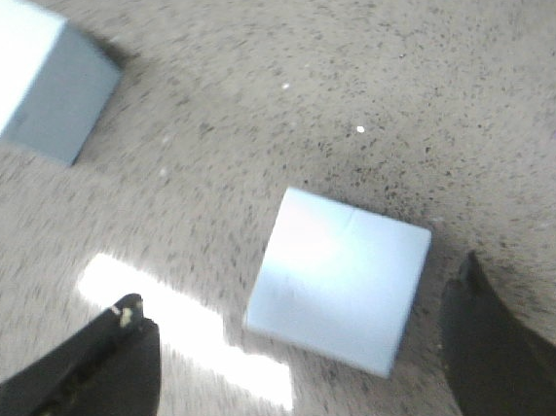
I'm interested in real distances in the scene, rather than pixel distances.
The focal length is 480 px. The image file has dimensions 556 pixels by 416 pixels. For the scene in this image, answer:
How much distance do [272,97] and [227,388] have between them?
15.2 cm

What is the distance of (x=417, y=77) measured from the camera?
0.838 feet

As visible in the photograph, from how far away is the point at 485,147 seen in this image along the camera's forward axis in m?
0.249

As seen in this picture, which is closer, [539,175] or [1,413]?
[1,413]

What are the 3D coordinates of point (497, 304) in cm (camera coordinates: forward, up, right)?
(10.2, -2.0, 4.6)

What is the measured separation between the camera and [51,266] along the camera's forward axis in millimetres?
255

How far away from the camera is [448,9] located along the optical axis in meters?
0.259

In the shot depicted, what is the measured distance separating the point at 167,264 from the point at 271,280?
0.281ft

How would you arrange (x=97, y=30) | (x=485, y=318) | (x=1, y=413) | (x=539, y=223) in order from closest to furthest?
(x=1, y=413)
(x=485, y=318)
(x=539, y=223)
(x=97, y=30)

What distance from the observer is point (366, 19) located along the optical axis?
0.856 feet

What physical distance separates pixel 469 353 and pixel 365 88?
18.4 centimetres

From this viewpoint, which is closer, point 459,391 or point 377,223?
point 459,391

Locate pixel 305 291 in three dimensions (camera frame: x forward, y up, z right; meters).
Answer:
(0.184, -0.032, 0.010)

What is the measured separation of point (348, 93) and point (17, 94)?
157 millimetres

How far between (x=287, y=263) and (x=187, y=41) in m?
0.150

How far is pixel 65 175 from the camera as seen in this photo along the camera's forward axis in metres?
0.261

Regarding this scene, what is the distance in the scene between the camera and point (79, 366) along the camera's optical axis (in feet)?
0.271

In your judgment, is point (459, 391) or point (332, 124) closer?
point (459, 391)

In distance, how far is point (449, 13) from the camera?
0.258 metres

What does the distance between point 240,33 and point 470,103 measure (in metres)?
0.131

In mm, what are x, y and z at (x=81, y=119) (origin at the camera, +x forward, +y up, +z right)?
(249, 46, -101)

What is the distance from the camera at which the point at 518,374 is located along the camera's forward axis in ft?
0.264

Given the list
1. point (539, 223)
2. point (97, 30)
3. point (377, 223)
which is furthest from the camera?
point (97, 30)
